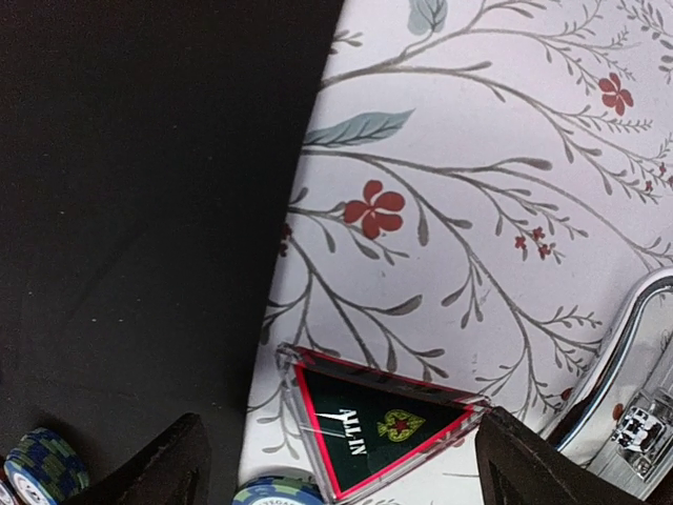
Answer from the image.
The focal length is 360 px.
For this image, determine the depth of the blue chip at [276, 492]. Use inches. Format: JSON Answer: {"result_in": 4.2}
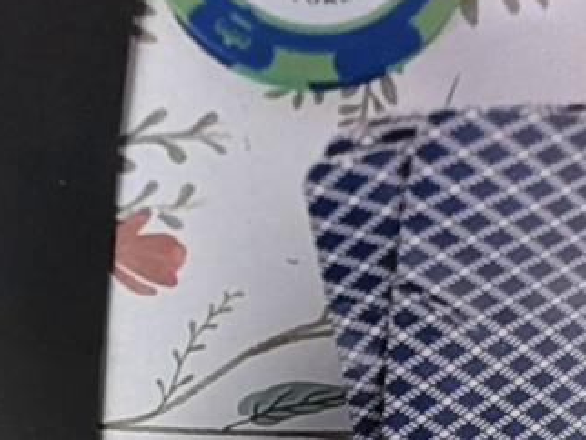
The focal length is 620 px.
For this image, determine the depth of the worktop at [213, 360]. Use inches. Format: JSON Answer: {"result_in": 3.7}
